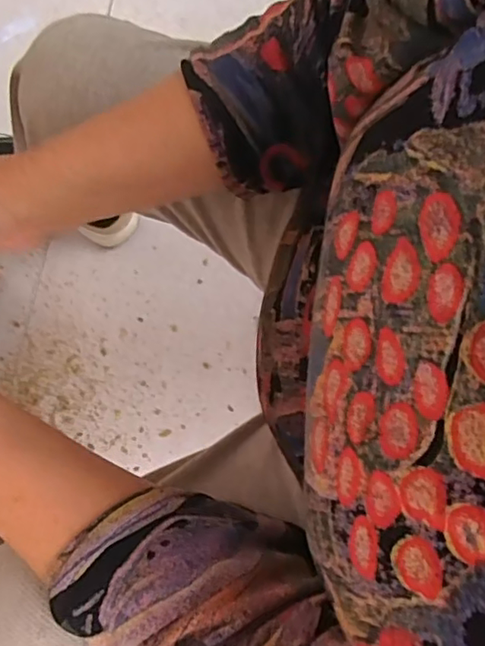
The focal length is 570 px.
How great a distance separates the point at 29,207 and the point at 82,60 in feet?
0.42

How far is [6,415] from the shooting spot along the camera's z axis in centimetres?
29.9

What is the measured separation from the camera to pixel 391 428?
20.8 centimetres

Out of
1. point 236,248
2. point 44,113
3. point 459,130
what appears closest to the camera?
point 459,130

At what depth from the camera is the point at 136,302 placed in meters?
0.84

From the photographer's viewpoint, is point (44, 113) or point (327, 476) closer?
point (327, 476)

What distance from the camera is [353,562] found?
0.21 meters

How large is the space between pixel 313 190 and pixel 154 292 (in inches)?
19.40

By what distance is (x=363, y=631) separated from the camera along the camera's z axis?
0.21 meters

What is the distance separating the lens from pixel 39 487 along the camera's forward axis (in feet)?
0.91

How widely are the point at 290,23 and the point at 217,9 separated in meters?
0.81

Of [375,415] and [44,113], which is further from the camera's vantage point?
[44,113]

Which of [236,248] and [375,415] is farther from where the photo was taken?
[236,248]

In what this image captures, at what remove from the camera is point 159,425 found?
0.80m

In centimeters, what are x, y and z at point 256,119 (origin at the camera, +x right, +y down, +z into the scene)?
(0.5, -11.3, 32.0)

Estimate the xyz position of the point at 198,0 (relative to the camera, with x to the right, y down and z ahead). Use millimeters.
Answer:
(-87, -574, 1011)

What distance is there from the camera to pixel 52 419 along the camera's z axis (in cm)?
78.1

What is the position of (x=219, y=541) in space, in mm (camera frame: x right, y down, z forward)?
(-14, 110, 284)

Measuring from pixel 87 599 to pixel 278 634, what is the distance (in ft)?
0.30

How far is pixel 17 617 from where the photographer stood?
11.09 inches

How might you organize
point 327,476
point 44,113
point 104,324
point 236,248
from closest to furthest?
point 327,476 → point 44,113 → point 236,248 → point 104,324

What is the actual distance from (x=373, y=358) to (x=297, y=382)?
13.5cm

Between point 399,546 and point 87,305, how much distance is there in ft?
2.29
